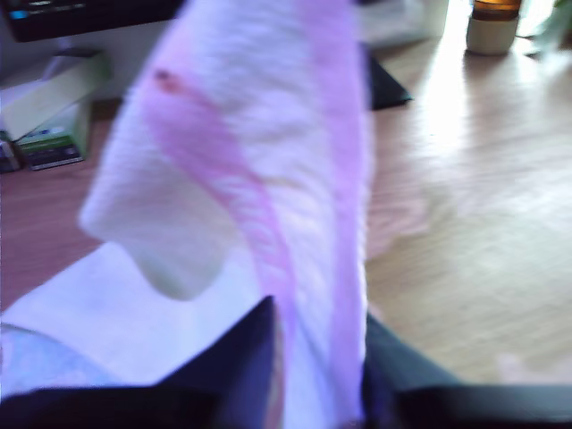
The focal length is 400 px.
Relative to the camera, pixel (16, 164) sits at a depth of 38.9 cm.
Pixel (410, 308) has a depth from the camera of 24.4 cm.
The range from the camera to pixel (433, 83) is 47.4 cm.
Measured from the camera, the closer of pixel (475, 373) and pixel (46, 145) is pixel (475, 373).
